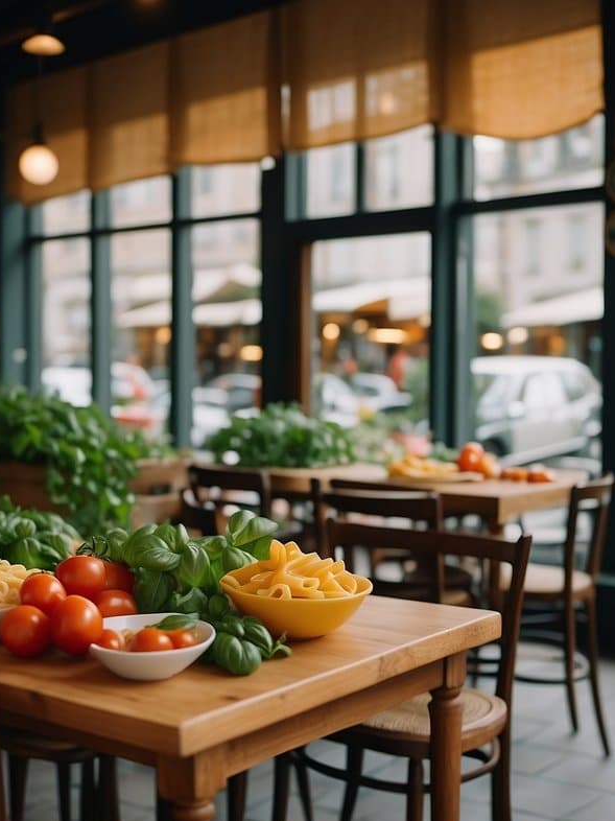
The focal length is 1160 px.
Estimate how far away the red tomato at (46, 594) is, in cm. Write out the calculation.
Endpoints: (19, 592), (66, 592)
Physical size: about 7.8 cm
Size in the image = 66 - 19 = 47 px
Distance = focal length * physical size / size in the image = 1160 * 7.8 / 47 = 192.5 cm
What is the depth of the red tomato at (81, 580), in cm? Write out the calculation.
Endpoints: (54, 575), (107, 575)
Physical size: about 9.2 cm
Size in the image = 107 - 54 = 53 px
Distance = focal length * physical size / size in the image = 1160 * 9.2 / 53 = 201.4 cm
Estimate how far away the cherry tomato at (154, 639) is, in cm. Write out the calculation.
Endpoints: (129, 643), (173, 643)
Physical size: about 6.6 cm
Size in the image = 173 - 129 = 44 px
Distance = focal length * physical size / size in the image = 1160 * 6.6 / 44 = 174.0 cm
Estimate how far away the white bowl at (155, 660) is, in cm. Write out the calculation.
Endpoints: (90, 646), (210, 646)
Physical size: about 18.0 cm
Size in the image = 210 - 90 = 120 px
Distance = focal length * physical size / size in the image = 1160 * 18.0 / 120 = 174.0 cm
